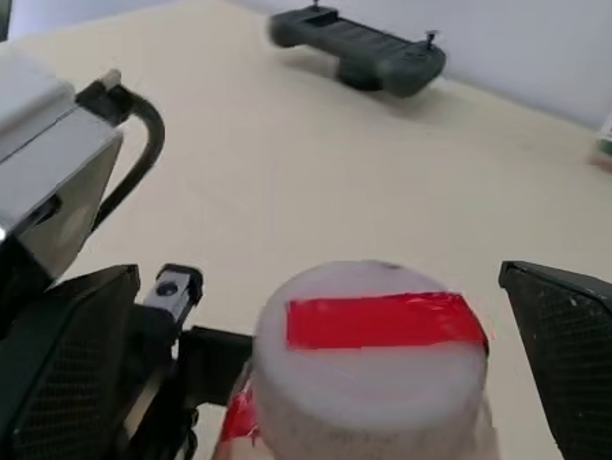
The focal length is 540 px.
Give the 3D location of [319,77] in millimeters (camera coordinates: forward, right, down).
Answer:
(651, 16, -183)

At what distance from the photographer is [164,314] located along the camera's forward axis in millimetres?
153

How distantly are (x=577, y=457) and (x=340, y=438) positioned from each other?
35mm

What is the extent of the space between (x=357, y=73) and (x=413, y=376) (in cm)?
56.8

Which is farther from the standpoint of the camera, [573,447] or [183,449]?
[183,449]

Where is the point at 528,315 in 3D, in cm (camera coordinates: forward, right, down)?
(9.2, 3.7, 1.4)

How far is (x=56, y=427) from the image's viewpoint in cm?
6.4

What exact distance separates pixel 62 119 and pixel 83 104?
0.049 ft

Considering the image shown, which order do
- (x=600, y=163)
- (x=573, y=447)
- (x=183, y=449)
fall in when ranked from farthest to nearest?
(x=600, y=163)
(x=183, y=449)
(x=573, y=447)

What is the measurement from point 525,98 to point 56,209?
65.2 centimetres

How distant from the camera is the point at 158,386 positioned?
133 mm

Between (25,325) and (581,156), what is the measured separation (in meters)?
0.597

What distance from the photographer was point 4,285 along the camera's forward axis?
0.078 meters

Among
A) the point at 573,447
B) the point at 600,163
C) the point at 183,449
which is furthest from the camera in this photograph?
the point at 600,163

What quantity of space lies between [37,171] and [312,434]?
62 mm

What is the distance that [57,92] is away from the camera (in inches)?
3.93

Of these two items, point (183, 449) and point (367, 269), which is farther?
point (183, 449)

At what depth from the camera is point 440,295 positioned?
0.320ft

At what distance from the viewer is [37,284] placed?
0.082 m

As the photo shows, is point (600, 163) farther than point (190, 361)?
Yes

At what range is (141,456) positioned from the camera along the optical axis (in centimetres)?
12.9

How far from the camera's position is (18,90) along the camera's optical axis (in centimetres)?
9.4

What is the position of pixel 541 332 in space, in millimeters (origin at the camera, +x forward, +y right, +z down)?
(90, 38, 17)
